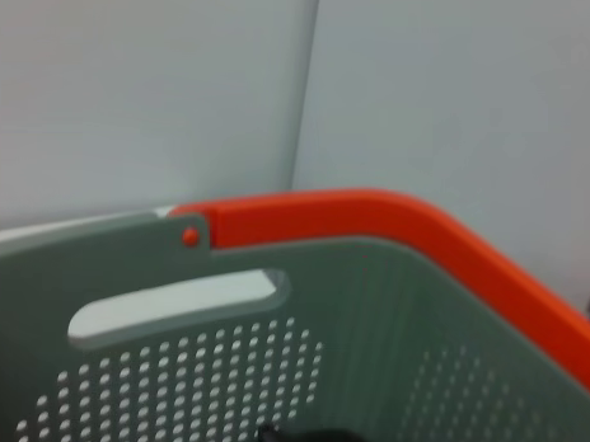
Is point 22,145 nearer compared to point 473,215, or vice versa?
point 473,215

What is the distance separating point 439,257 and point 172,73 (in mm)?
334

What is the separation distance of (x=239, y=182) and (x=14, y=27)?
247 mm

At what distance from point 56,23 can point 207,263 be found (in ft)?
0.976

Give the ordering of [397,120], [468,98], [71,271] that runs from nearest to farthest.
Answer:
[71,271]
[468,98]
[397,120]

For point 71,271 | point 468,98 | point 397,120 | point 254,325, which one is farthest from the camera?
point 397,120

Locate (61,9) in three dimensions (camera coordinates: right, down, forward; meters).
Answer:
(-0.168, -0.153, 0.580)

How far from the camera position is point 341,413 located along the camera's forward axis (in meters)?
0.483

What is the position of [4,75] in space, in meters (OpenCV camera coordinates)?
(-0.212, -0.106, 0.588)

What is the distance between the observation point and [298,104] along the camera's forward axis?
723mm

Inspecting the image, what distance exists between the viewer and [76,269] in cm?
33.9

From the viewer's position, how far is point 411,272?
422 millimetres

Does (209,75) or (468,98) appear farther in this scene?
(209,75)

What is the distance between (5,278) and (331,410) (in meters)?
0.234

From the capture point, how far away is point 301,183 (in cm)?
74.7

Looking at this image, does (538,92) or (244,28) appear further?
(244,28)

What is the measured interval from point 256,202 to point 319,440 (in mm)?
155

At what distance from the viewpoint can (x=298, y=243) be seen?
0.397m

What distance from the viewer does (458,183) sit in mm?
524

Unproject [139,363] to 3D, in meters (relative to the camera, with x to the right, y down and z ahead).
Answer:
(-0.078, 0.072, 0.389)

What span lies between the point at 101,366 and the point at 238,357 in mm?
79

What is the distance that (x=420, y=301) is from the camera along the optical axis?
426 millimetres

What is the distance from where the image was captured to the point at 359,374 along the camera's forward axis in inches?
18.42
